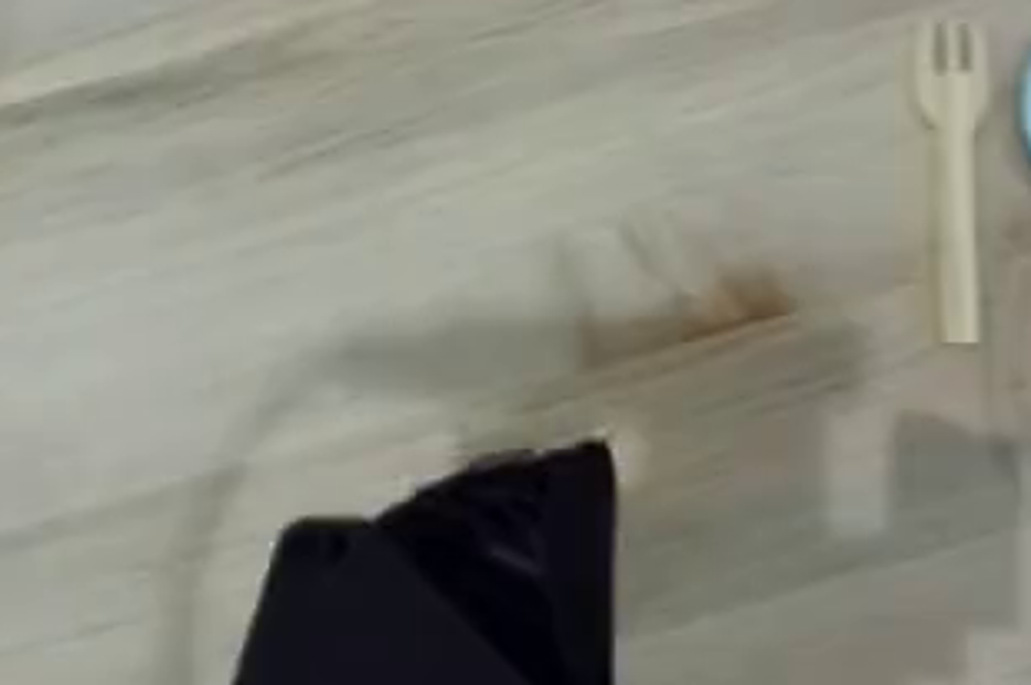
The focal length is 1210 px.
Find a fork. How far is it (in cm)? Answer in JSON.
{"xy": [949, 44], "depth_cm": 41.8}
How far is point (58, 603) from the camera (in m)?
0.400
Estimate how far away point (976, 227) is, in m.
0.417
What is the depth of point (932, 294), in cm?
41.6
